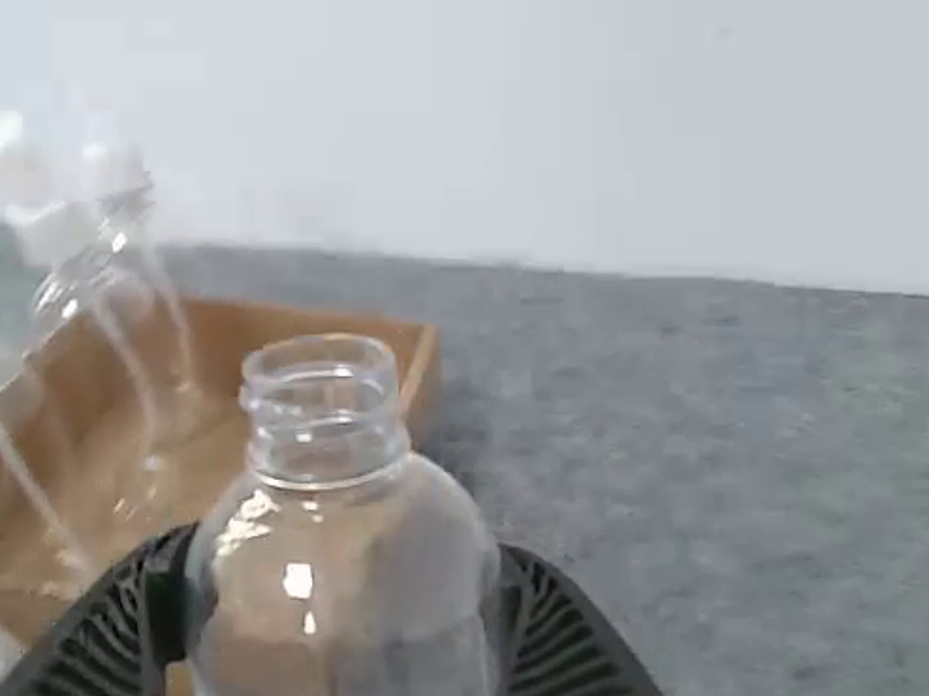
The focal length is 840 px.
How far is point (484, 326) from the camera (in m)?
0.44
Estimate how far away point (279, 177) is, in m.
0.49
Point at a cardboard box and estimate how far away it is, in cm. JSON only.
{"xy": [25, 599], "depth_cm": 24.3}
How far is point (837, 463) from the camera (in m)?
0.34
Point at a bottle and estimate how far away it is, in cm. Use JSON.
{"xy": [343, 569], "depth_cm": 10.6}
